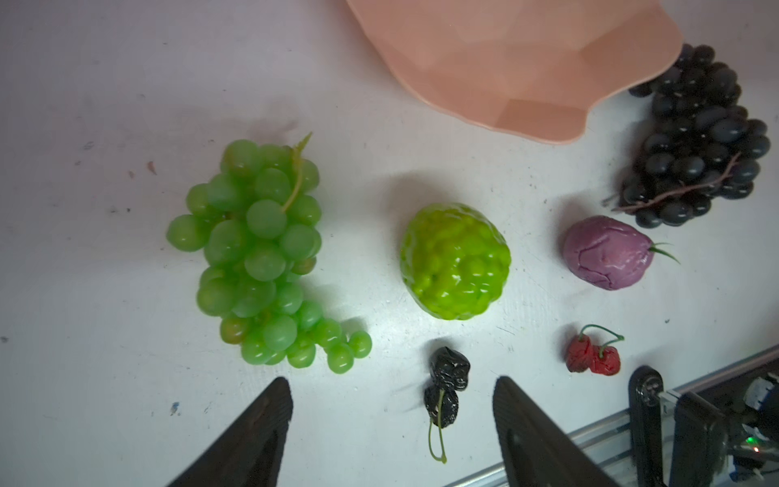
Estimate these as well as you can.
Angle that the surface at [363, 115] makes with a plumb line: 90°
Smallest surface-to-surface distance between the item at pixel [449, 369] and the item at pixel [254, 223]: 0.05m
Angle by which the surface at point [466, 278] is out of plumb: 77°
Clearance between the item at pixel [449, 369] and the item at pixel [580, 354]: 0.10m
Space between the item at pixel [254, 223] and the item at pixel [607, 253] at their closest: 0.17m
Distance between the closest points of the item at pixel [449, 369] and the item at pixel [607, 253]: 0.11m
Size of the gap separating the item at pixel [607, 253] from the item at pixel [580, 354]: 0.05m
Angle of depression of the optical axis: 76°
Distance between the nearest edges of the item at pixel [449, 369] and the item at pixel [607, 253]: 0.11m
